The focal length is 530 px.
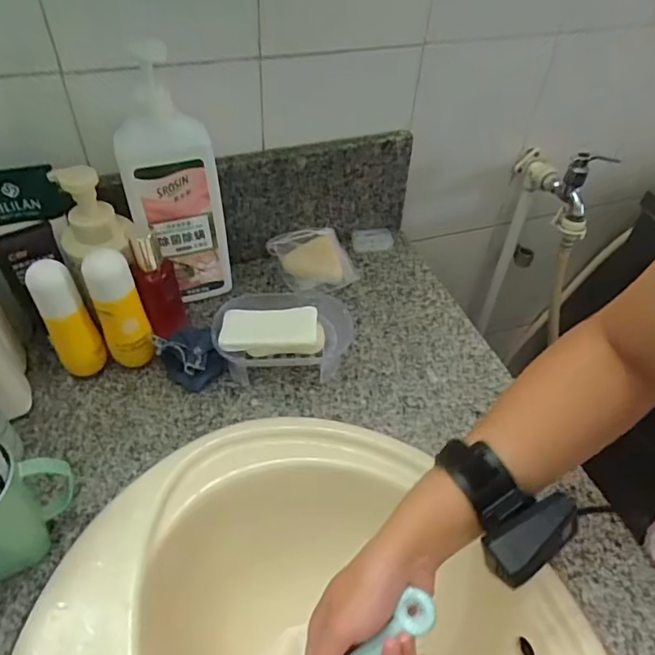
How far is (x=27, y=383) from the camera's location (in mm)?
557

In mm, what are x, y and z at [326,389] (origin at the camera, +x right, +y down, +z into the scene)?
(-1, 69, 592)

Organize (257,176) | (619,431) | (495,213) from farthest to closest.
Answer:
(495,213) → (257,176) → (619,431)

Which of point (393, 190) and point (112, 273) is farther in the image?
point (393, 190)

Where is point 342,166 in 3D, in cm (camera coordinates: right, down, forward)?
(1.9, -20.3, 66.3)

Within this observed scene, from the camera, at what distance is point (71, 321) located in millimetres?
529

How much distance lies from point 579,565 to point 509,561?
17.1 cm

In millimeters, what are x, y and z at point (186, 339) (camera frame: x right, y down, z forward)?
(-155, 13, 578)

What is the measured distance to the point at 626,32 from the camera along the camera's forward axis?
76.8 cm

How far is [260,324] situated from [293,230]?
19.1 centimetres

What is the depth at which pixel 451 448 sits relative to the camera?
15.36 inches

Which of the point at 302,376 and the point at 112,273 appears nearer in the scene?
the point at 112,273

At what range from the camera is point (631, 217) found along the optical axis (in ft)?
3.174

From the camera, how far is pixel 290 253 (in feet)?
2.269

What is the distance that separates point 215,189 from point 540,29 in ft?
1.505

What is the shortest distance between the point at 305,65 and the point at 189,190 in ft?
0.664

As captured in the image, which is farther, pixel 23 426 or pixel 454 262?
pixel 454 262

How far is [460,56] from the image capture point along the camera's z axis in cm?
65.8

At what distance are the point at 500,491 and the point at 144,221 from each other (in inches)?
17.52

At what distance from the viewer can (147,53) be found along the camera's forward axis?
46.2 centimetres

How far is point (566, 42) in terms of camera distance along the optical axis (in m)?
0.719

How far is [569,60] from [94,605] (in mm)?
881

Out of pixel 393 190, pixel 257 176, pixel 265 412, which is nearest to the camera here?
pixel 265 412
